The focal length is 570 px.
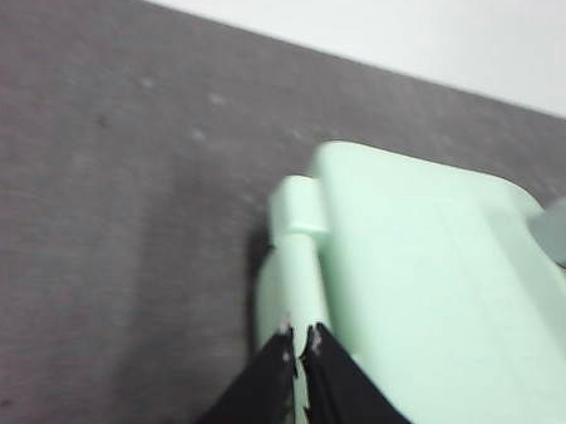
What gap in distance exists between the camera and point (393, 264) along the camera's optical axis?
11.11 inches

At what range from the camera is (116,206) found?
1.248ft

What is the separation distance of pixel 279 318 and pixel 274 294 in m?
0.017

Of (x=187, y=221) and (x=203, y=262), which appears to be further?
(x=187, y=221)

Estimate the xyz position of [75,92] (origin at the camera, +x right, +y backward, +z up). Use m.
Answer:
(-0.167, -0.468, 0.097)

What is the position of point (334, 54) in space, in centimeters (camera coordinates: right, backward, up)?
(6.6, -72.6, 20.2)

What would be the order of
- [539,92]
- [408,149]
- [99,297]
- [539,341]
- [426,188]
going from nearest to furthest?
[539,341], [99,297], [426,188], [408,149], [539,92]

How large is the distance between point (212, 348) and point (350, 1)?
0.512 metres

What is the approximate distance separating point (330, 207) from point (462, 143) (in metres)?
0.381

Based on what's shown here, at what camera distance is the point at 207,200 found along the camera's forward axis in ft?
1.365

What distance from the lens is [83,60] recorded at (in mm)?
509

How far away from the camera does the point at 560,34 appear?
748mm

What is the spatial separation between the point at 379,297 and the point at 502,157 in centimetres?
45.0

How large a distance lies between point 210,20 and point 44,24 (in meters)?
0.202

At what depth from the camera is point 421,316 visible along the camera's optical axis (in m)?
0.259

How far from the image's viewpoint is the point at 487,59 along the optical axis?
29.98 inches

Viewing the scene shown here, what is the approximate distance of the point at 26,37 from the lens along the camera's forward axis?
50.8 centimetres

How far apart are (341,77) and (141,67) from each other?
0.809 ft

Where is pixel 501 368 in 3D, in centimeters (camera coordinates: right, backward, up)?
(9.6, -24.9, -6.9)

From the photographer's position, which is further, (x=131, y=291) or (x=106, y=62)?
(x=106, y=62)

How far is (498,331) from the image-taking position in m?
0.267

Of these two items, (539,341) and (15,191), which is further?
(15,191)

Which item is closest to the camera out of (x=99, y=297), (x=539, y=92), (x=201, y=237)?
(x=99, y=297)
